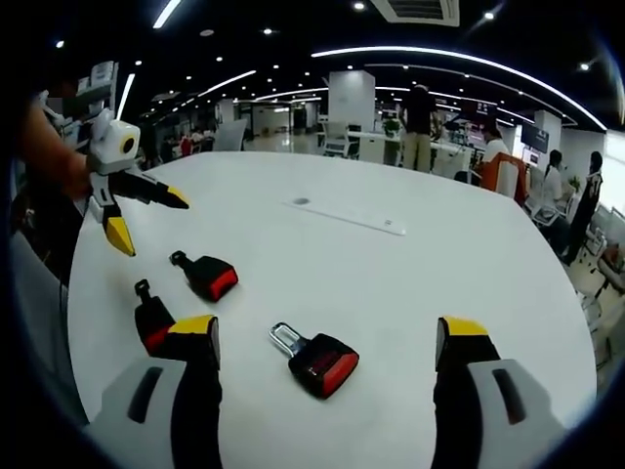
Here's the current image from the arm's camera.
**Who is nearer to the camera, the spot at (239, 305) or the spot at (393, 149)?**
The spot at (239, 305).

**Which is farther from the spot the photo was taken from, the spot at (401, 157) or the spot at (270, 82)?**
The spot at (270, 82).

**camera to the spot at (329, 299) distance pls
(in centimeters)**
24.0 cm.

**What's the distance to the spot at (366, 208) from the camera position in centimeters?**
47.8 cm.

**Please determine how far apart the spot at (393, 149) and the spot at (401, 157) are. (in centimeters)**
31.3 cm.

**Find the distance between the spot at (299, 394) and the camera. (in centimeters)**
13.7 cm.

